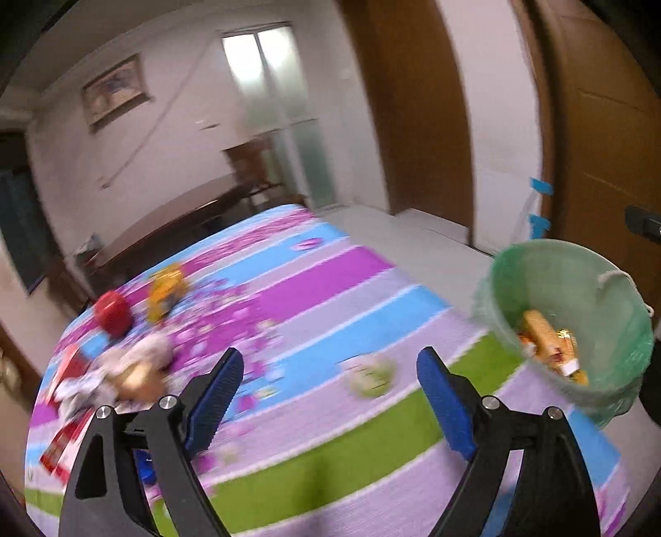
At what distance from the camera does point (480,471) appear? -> About 0.04 m.
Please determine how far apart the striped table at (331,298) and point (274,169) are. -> They're about 1.92 m apart.
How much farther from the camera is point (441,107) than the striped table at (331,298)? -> Roughly 0.95 m.
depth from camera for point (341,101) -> Roughly 1.78 m from the viewpoint.
